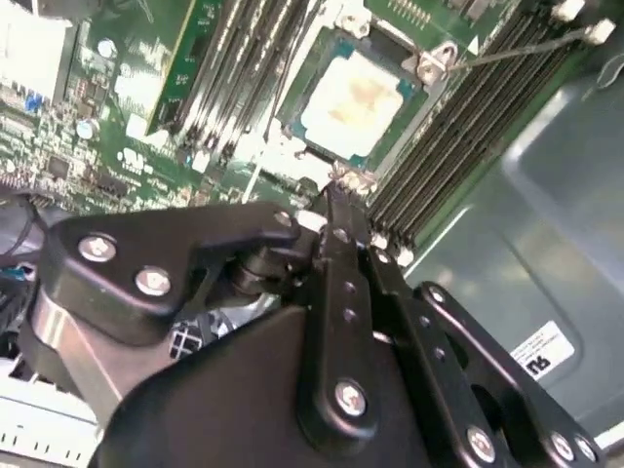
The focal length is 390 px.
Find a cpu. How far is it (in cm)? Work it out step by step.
Position in the image: (356, 93)
Edges: (326, 147), (377, 66)
Apparent span = √((377 − 326)² + (147 − 66)²) = 96 px
True span ≈ 4.8 cm
Distance = focal length × true span ÷ apparent span = 390 × 4.8 ÷ 96 = 19.5 cm
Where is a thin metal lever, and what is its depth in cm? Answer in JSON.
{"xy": [522, 51], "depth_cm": 18.8}
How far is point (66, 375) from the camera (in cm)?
7.2
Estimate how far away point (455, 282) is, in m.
0.22
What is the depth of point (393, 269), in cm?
12.3
